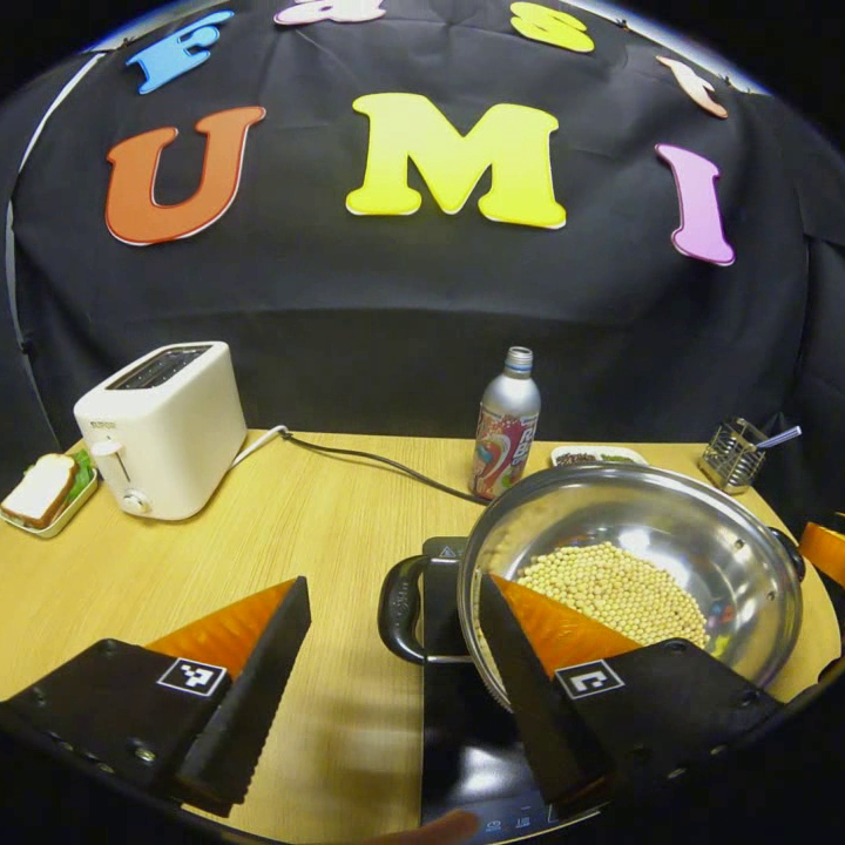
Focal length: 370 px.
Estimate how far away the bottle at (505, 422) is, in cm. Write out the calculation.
True size: about 6.1 cm
Edges: (478, 417), (535, 429)
Size in the image = sqrt((535 - 478)^2 + (429 - 417)^2) = 58 px
Distance from the camera = focal length * true size / size in the image = 370 * 6.1 / 58 = 38.9 cm
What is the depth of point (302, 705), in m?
0.193
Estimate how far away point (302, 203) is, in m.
0.481
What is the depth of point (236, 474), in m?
0.441
